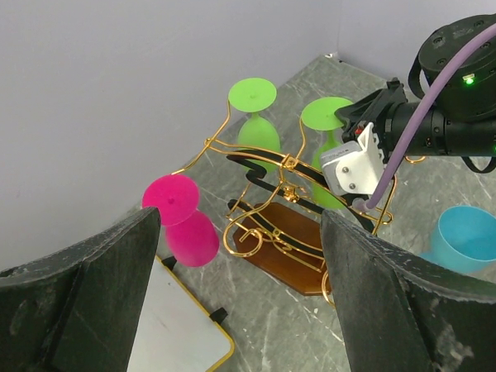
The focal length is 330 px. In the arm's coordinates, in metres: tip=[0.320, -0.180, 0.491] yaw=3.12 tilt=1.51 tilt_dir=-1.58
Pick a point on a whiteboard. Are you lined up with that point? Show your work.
Whiteboard: pixel (178, 338)
Where the gripper would land if lowered vertically: (291, 360)
Error right in the image: about -0.175 m
Error up in the image: about 0.024 m
Image right, in the arm's axes = (cos(yaw), sin(yaw)) = (cos(3.12), sin(3.12)) = (-1.000, 0.022)
Image up, in the arm's axes = (-sin(yaw), cos(yaw)) = (-0.022, -1.000)
Move = error right * image right + error up * image up = -0.175 * (-1.000, 0.022) + 0.024 * (-0.022, -1.000) = (0.174, -0.028) m
Goal = tip + move = (0.320, -0.180) + (0.174, -0.028) = (0.494, -0.208) m
Distance to move = sqrt(0.174^2 + (-0.028)^2) = 0.176 m
Lined up (within 0.02 m)? 0.176 >= 0.02, so no
